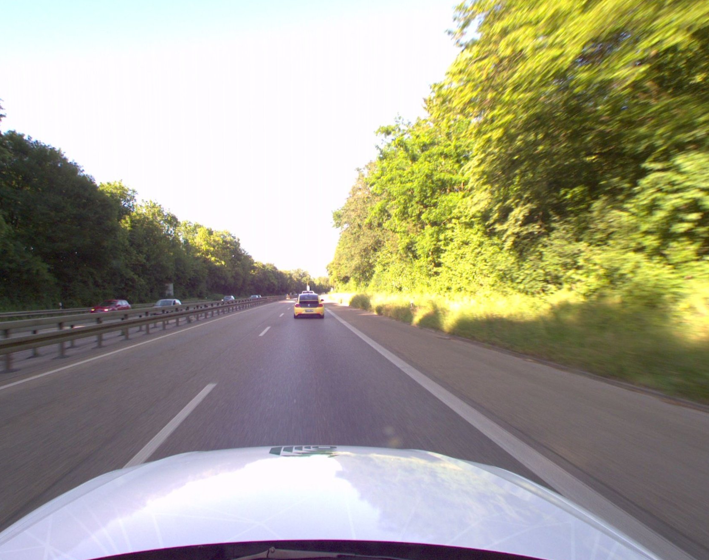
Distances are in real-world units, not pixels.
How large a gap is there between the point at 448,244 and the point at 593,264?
13.2m

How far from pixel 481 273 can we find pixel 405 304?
491cm

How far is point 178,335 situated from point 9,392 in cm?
850

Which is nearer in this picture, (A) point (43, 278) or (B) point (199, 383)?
(B) point (199, 383)

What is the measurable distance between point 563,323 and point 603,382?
9.87 ft

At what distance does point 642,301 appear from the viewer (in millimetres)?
11187

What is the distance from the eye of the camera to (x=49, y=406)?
16.8 feet

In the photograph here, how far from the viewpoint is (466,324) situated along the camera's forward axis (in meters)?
13.6

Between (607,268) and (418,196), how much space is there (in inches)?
552

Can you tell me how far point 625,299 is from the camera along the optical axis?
1109 centimetres

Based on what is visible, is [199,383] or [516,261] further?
[516,261]

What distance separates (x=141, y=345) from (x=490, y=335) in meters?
10.1

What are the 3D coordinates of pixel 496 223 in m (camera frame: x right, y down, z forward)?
(5.28, -2.13, 16.81)

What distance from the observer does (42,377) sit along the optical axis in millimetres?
6906

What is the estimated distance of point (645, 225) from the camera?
1043cm

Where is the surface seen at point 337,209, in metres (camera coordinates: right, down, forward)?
(-3.15, -10.83, 64.47)

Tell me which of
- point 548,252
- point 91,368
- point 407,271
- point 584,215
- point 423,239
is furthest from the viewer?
point 407,271

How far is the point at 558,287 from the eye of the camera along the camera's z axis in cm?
1642

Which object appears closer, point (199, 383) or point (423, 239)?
point (199, 383)

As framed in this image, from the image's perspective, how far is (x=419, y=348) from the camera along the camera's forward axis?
11131mm

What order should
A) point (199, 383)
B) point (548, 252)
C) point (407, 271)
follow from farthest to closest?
point (407, 271) > point (548, 252) > point (199, 383)

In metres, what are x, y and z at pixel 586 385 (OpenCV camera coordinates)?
(3.58, 1.65, 7.04)

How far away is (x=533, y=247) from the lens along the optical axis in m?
15.9
